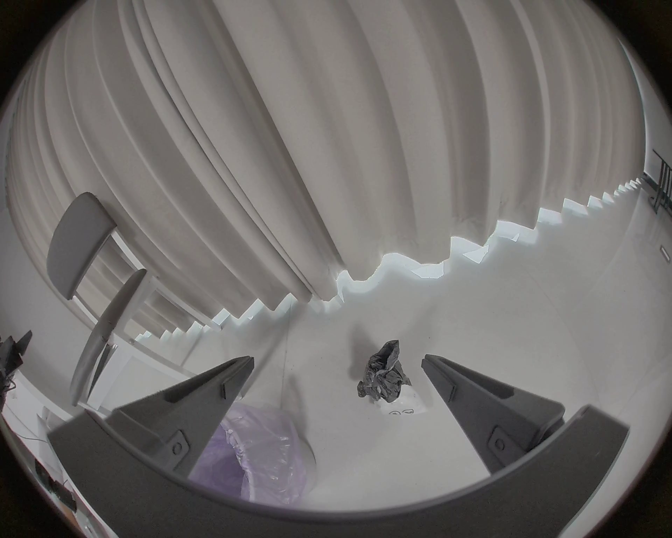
How far away does point 360,143 sit from the point where this was shot?
(A) 701 millimetres
(B) 183 millimetres
(C) 1373 millimetres
(D) 358 millimetres

D

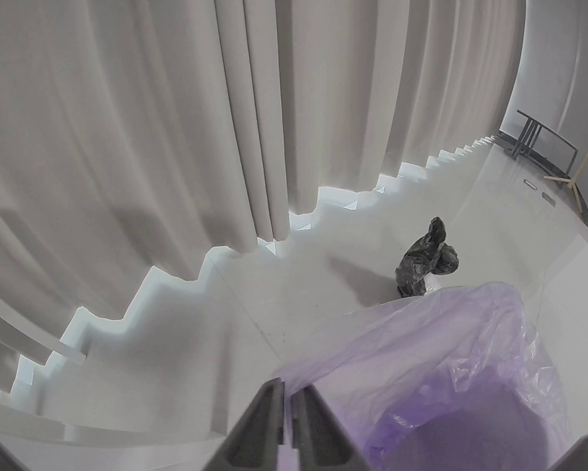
How far away does point 125,109 sit from the point where this was shot?
(A) 224 millimetres
(B) 111 millimetres

A

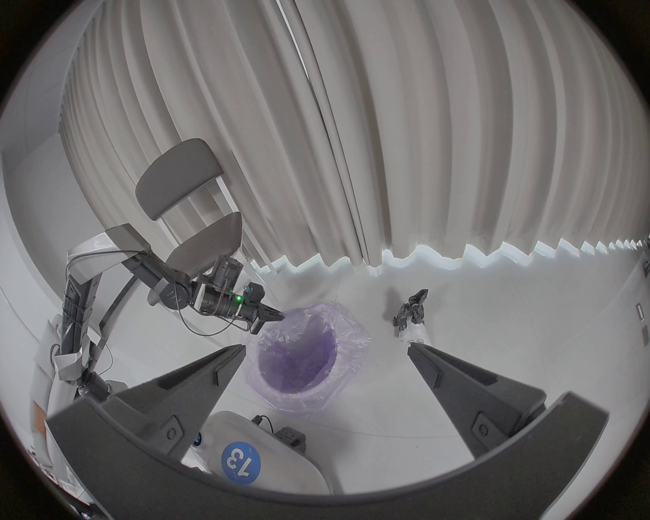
How far away does point 462,308 sit from the point where this was shot?
(A) 1043 millimetres
(B) 537 millimetres

B

